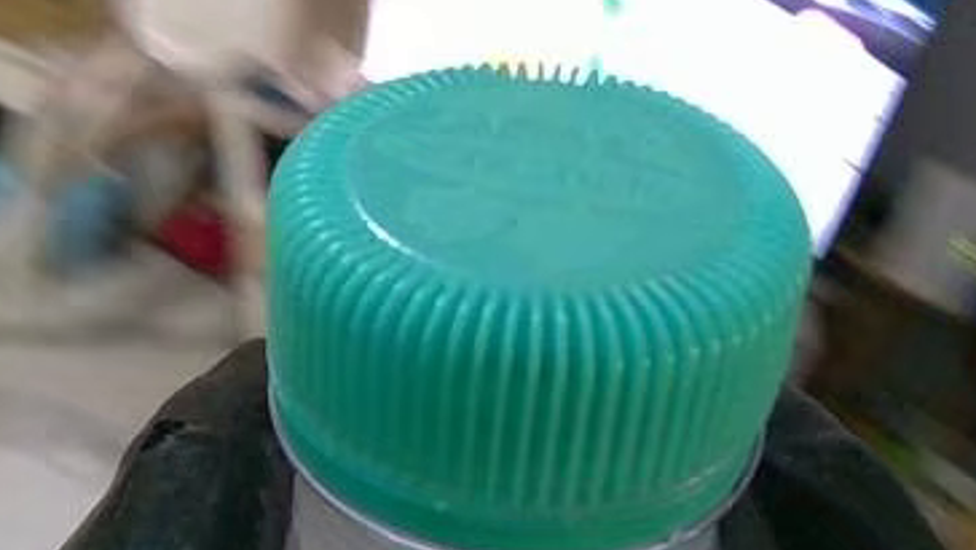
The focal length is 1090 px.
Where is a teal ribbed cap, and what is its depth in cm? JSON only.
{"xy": [540, 275], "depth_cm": 6.2}
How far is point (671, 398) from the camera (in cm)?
6.2
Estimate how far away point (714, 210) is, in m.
0.068
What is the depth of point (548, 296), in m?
0.060
